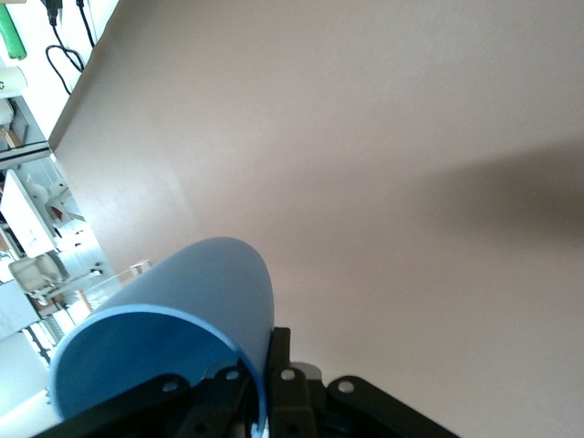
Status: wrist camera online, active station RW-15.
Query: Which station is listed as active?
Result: Station RW-15
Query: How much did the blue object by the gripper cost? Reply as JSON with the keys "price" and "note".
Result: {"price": null, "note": "The photo doesn't show what it cost, so I can't tell."}
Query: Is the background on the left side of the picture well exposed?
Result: No, parts of the background on the left are very bright and washed out.
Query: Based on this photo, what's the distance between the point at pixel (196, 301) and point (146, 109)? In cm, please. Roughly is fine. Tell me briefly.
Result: Roughly 62 centimetres.
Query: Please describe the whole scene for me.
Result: A black gripper at the bottom of the view is at a blue, hollow, cup-like object, with a broad, plain, pale surface filling most of the picture. Along the left edge there are black cables, a green item and a bright room with furniture, all seen at a tilt.
